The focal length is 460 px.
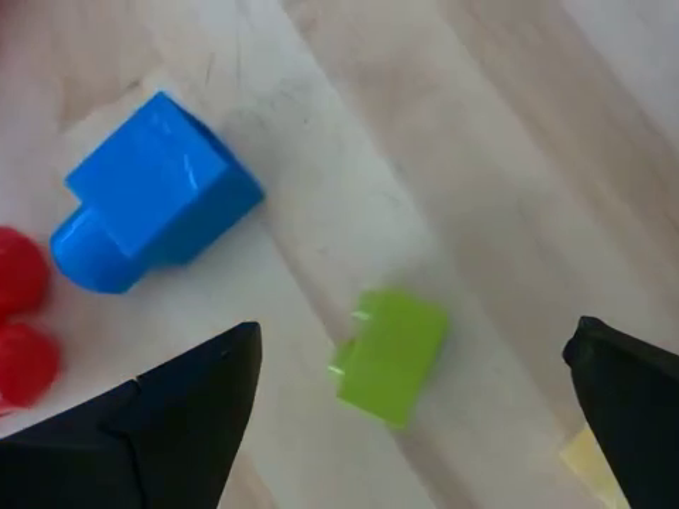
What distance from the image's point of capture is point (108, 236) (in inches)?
5.19

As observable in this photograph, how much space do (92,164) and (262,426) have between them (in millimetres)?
93

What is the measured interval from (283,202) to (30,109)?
10.0 centimetres

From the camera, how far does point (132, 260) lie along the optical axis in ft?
0.421

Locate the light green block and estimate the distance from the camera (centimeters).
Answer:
[392, 355], 13.1 centimeters

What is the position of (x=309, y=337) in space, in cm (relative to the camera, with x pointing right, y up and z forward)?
(-1.0, -2.7, 14.9)

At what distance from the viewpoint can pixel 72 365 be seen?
16.0 cm

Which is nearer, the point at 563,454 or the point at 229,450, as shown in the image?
the point at 229,450

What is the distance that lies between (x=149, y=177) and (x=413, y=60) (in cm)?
9.1

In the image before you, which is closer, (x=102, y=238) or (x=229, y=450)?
(x=229, y=450)

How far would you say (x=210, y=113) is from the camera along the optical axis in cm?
16.1

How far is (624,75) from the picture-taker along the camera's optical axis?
14.1 centimetres

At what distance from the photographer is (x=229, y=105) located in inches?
6.29

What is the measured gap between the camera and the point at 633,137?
0.455 feet

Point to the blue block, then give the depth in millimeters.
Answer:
[153, 187], 127 millimeters

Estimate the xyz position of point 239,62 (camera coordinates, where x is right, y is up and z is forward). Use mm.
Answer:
(-34, 66, 161)

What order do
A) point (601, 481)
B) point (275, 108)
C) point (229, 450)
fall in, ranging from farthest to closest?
point (275, 108), point (601, 481), point (229, 450)

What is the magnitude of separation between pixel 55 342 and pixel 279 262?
3.24 inches

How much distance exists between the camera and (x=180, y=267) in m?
0.157
